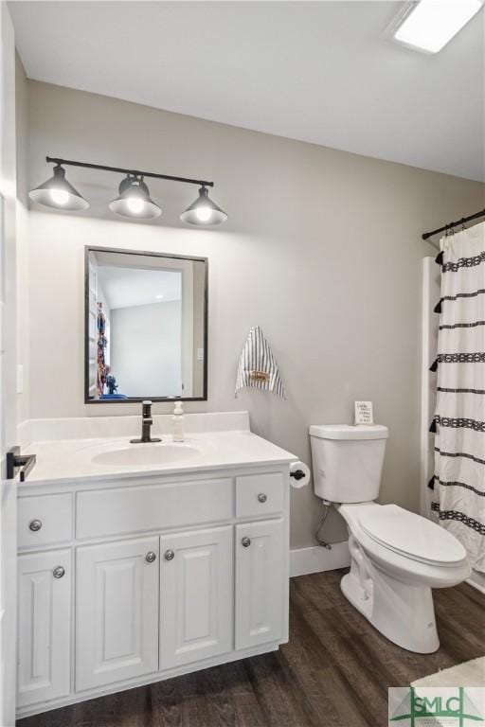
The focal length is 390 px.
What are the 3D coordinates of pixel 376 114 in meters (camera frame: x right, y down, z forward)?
(0.68, -1.26, 1.97)

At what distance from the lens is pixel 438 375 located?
8.10 feet

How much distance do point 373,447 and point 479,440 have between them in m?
0.59

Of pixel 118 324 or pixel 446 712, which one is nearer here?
pixel 446 712

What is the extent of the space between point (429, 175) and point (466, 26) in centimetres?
114

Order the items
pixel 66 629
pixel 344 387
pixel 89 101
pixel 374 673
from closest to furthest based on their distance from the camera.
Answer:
1. pixel 66 629
2. pixel 374 673
3. pixel 89 101
4. pixel 344 387

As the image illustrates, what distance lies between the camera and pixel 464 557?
157 centimetres

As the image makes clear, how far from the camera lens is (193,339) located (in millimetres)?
1985

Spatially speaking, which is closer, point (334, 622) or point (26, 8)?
point (26, 8)

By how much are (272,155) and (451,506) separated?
226 centimetres

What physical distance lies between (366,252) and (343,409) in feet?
3.16

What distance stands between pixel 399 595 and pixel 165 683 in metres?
1.03

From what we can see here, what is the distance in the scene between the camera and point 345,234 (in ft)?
7.58

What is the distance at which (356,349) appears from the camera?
7.72ft

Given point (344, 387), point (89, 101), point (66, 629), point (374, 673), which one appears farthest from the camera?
point (344, 387)

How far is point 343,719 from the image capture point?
133 cm

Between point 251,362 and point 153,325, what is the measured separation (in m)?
0.52

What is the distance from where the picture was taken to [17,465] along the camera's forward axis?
97 centimetres

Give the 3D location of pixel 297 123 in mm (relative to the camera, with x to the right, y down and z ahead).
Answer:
(291, -1261, 2047)

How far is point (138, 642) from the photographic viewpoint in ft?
4.49

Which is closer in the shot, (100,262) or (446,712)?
(446,712)

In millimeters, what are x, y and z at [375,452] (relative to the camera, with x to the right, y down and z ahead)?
(733, 493, 2148)

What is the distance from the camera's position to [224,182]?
6.73 feet
